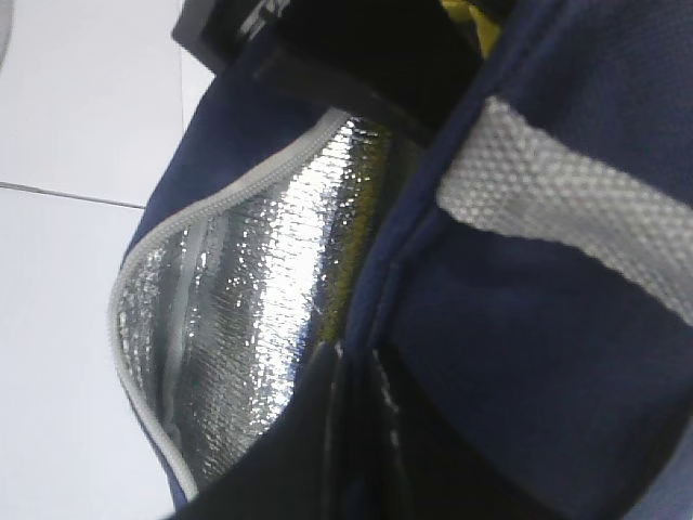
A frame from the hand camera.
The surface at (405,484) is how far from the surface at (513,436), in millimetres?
My estimate is 59 millimetres.
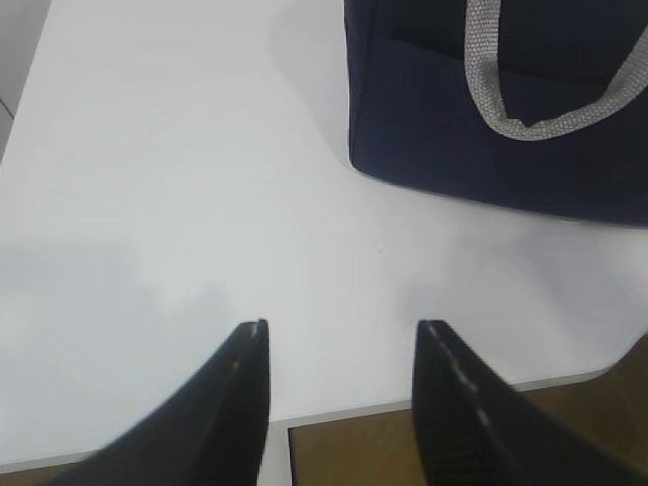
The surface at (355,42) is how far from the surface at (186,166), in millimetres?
My estimate is 123 millimetres.
